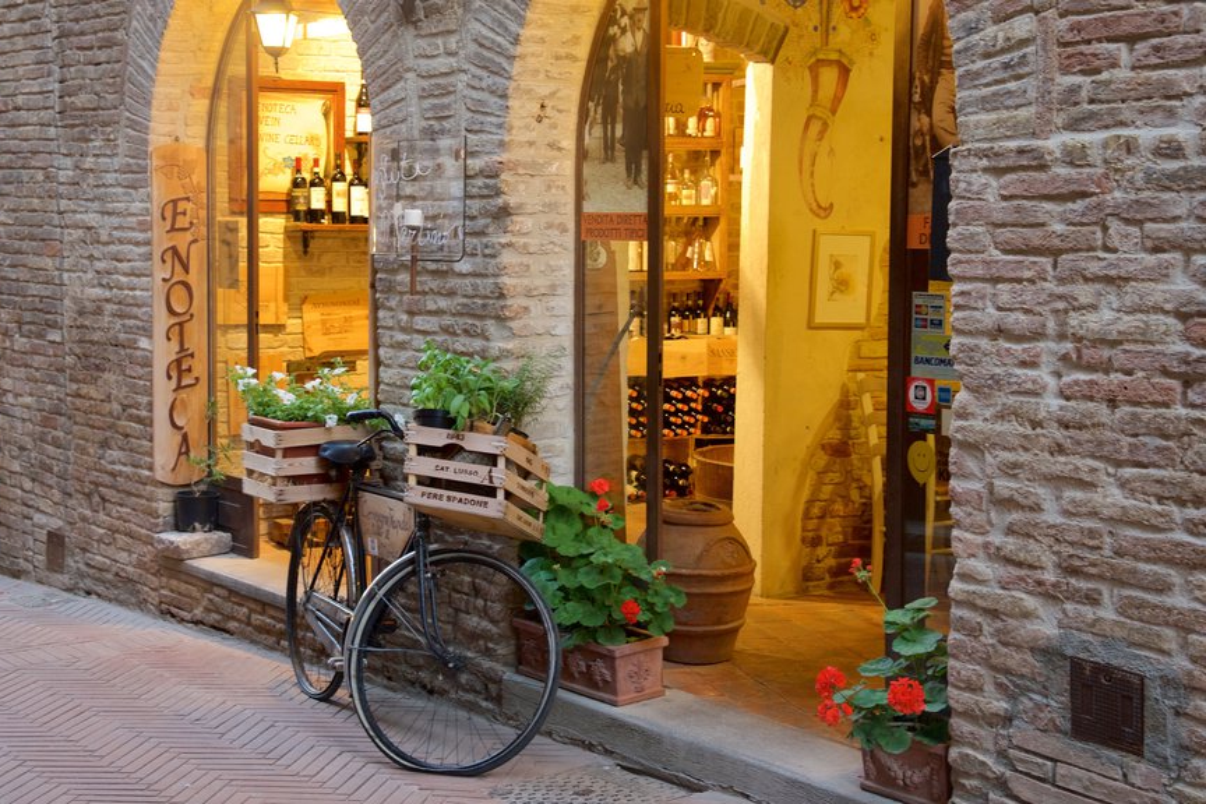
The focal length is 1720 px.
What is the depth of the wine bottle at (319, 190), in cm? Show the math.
Opposite edges: (318, 158), (318, 222)
Real span ≈ 34.3 cm
Span in pixels = 222 - 158 = 64 px
Depth = focal length * real span / span in pixels = 1720 * 34.3 / 64 = 921.8 cm
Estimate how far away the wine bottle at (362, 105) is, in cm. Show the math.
Opposite edges: (363, 83), (363, 135)
Real span ≈ 27.6 cm
Span in pixels = 135 - 83 = 52 px
Depth = focal length * real span / span in pixels = 1720 * 27.6 / 52 = 912.9 cm
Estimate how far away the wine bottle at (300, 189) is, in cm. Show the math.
Opposite edges: (299, 157), (299, 222)
Real span ≈ 34.4 cm
Span in pixels = 222 - 157 = 65 px
Depth = focal length * real span / span in pixels = 1720 * 34.4 / 65 = 910.3 cm
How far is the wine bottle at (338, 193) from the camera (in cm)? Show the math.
Opposite edges: (340, 154), (340, 223)
Real span ≈ 36.7 cm
Span in pixels = 223 - 154 = 69 px
Depth = focal length * real span / span in pixels = 1720 * 36.7 / 69 = 914.8 cm
